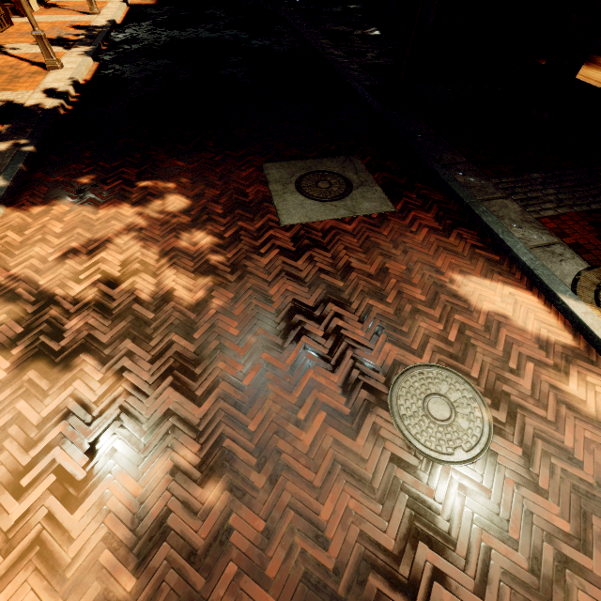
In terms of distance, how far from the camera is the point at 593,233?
482cm

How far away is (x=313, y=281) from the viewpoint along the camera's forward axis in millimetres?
4195

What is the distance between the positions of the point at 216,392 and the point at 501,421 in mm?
2964

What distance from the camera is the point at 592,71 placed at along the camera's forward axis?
33.1ft

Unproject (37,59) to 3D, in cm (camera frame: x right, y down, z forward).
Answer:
(-848, -776, 968)

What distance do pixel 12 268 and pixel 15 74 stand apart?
8.76 meters

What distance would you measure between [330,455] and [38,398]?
3.04 meters

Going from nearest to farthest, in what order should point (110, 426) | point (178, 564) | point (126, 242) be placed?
point (178, 564), point (110, 426), point (126, 242)

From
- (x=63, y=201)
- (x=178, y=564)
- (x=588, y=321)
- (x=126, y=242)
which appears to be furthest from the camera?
(x=63, y=201)

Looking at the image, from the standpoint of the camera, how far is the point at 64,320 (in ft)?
12.1

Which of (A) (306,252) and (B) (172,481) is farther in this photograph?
(A) (306,252)

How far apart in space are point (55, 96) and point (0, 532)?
9.68 meters

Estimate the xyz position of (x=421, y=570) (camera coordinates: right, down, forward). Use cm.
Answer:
(94, 211, 235)

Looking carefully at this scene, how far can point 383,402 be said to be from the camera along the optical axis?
3164mm

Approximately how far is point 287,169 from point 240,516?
5.66 m

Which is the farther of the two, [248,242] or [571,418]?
[248,242]

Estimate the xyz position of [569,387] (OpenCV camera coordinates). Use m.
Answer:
(2.97, 0.96, 3.31)

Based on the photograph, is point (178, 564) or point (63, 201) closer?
point (178, 564)

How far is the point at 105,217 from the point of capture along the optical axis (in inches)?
195

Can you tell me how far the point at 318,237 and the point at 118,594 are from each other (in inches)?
173

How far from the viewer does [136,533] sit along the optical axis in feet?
8.02

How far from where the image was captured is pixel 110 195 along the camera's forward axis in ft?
17.5

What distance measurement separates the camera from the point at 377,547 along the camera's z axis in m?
2.43
